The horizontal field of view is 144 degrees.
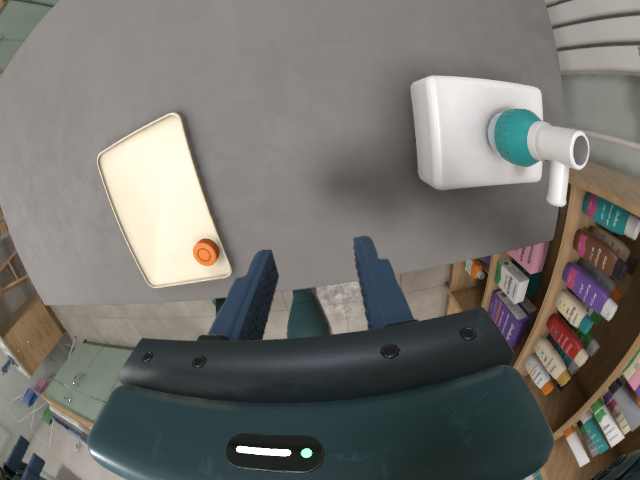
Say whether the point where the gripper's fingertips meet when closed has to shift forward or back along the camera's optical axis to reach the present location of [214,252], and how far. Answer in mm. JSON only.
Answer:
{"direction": "forward", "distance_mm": 144}

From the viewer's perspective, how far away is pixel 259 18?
194mm

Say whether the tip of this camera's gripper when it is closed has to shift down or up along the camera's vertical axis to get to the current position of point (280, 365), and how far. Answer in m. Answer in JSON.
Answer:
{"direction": "down", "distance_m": 0.020}

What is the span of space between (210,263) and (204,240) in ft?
0.100

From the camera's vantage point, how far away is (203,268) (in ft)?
1.055

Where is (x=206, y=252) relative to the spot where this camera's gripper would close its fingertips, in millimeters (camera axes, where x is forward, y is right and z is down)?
(144, -138, 5)

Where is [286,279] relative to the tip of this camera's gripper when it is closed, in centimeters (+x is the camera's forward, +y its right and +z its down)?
(17.9, -4.1, 4.1)

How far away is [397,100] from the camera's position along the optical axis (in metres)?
0.235

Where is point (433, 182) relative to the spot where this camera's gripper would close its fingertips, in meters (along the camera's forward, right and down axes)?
(0.069, 0.111, -0.065)

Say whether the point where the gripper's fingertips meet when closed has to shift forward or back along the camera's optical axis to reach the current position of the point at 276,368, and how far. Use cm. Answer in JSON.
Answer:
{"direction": "back", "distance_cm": 9.7}

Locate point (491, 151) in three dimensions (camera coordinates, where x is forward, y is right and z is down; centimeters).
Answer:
(19.8, 16.6, -8.6)

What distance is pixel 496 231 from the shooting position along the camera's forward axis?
0.299 meters

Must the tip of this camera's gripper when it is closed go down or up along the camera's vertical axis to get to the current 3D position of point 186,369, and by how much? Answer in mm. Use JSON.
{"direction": "down", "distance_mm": 25}

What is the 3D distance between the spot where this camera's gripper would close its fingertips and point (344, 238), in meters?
0.157

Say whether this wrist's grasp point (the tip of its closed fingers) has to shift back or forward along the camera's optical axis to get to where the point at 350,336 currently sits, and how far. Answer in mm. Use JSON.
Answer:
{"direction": "back", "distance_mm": 90}

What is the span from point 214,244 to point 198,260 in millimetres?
31

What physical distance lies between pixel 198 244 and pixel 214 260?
0.029 metres

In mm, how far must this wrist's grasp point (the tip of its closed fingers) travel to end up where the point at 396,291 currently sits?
67

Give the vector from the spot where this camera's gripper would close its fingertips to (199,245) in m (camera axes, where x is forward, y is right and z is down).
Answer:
(0.140, -0.146, -0.004)

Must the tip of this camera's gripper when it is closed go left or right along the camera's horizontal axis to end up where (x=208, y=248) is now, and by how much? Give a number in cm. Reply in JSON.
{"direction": "left", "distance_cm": 13.4}
